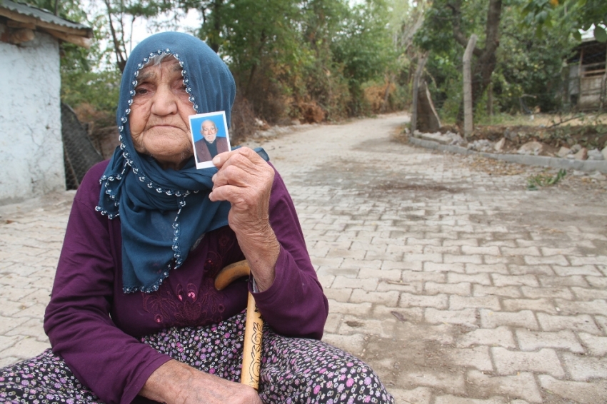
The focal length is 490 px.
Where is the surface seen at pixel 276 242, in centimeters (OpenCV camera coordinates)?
(-8, 12, 149)

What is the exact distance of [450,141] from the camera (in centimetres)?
1201

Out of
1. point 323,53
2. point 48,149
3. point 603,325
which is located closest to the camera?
point 603,325

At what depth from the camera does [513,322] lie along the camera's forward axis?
3059 millimetres

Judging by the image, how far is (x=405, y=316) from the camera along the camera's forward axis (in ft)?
10.6

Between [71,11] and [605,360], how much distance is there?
11655 millimetres

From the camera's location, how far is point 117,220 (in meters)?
1.66

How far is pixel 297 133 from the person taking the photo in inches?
707

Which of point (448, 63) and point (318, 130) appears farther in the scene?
point (318, 130)

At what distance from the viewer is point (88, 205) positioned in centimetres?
164

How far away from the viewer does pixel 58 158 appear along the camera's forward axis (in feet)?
23.4

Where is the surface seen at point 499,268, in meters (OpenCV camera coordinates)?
(1.60, 0.54, 4.01)

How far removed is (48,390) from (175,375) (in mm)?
346

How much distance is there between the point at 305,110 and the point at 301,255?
20.7 meters

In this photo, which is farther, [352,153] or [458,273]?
[352,153]

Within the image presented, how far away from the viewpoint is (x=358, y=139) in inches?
624

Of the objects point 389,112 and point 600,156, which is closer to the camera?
point 600,156

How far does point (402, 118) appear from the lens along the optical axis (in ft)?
87.4

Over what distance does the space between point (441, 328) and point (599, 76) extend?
15930 millimetres

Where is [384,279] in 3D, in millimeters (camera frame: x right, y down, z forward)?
(641, 613, 3891)

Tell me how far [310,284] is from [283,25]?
13743 millimetres

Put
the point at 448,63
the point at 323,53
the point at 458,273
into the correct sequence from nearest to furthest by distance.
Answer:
the point at 458,273
the point at 448,63
the point at 323,53

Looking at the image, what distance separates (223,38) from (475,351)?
42.6ft
